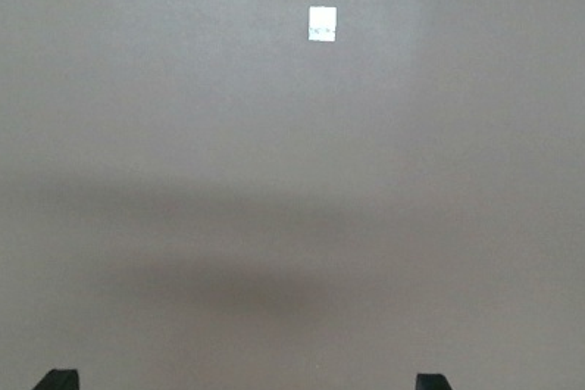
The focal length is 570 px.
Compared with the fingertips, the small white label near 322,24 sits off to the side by 4 centimetres right.
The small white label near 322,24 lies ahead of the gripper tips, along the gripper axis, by 37 centimetres.
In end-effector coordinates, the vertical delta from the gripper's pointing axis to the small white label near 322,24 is 16 centimetres up.
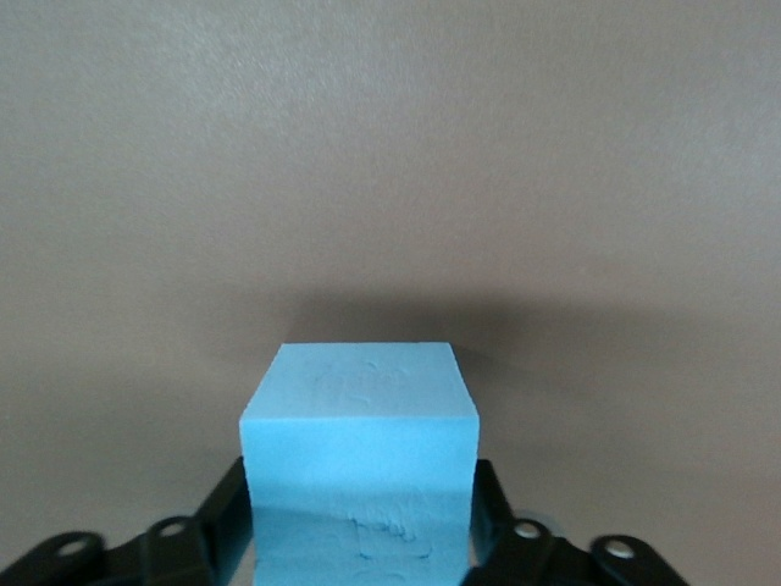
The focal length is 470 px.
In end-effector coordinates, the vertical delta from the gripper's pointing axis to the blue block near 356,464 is 2 centimetres up.
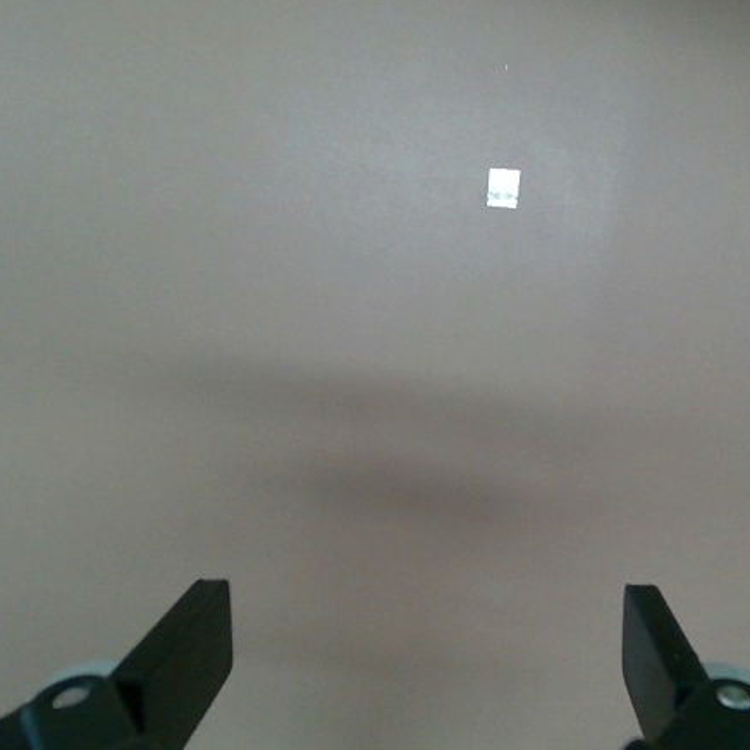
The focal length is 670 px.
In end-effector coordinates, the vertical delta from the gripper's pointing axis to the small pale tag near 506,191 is 15 centimetres up.
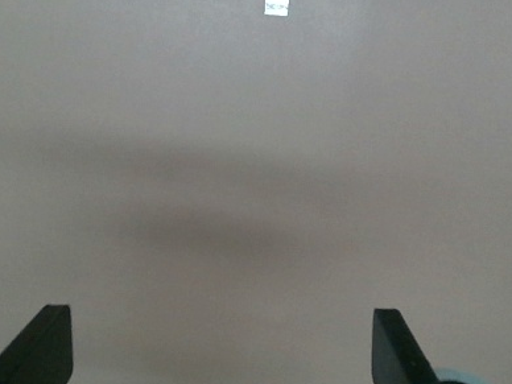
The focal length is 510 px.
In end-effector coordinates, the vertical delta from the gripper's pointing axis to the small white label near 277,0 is 16 centimetres up.
